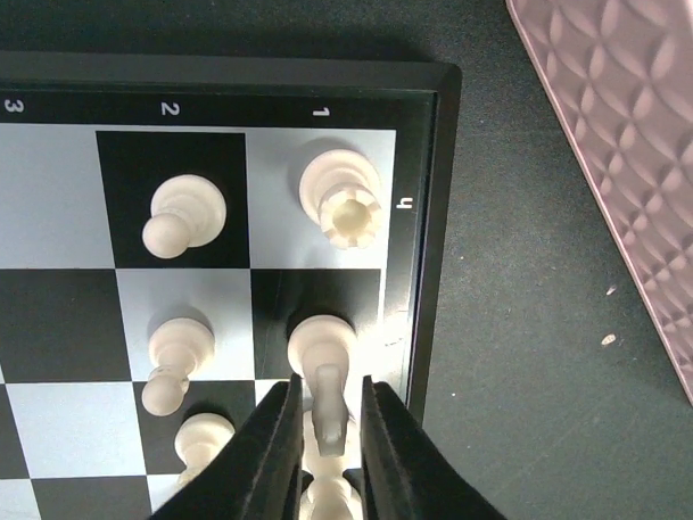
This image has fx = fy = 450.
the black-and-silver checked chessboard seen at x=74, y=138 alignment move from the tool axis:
left: 5.5cm, up: 5.2cm
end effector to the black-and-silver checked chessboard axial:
2.2cm
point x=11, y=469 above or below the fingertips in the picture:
below
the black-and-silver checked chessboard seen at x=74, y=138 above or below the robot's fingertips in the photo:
above
